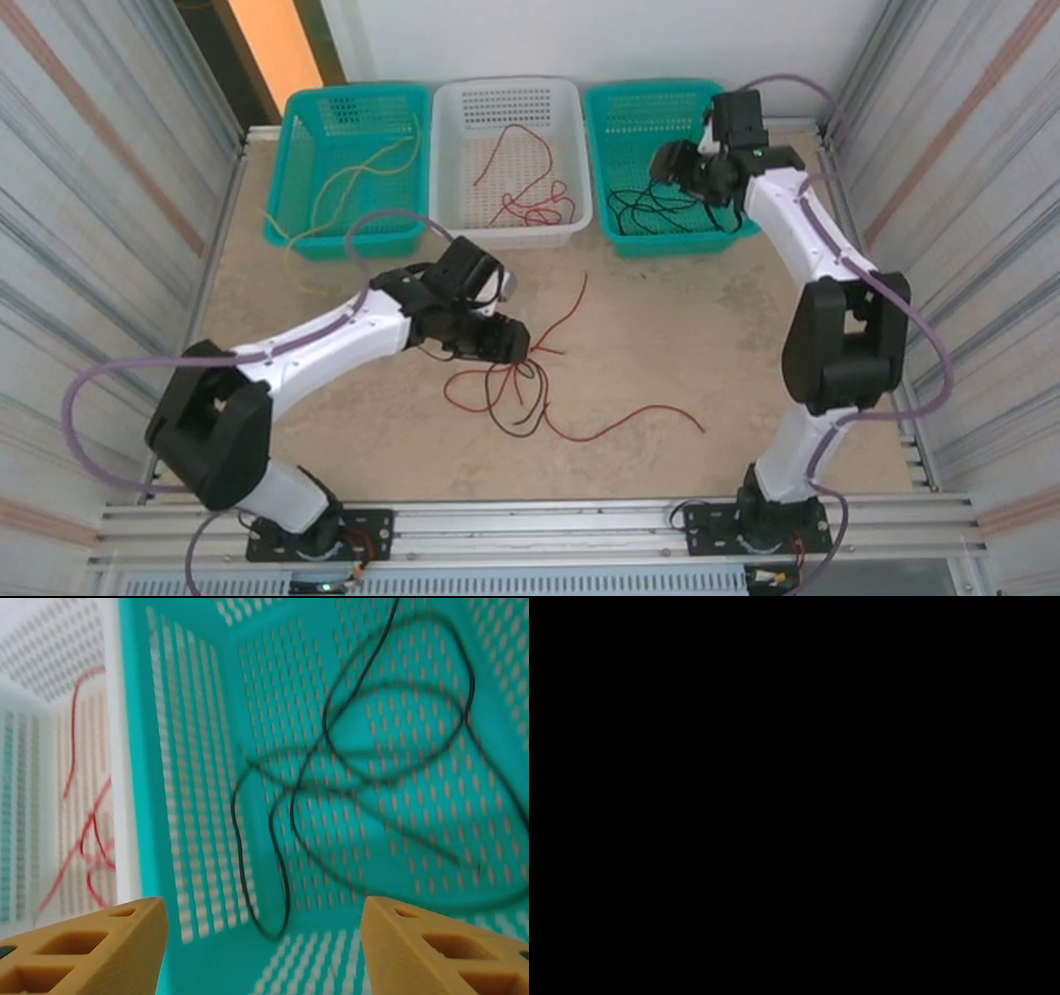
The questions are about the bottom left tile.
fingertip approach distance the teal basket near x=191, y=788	5.8 inches
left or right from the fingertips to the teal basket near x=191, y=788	left
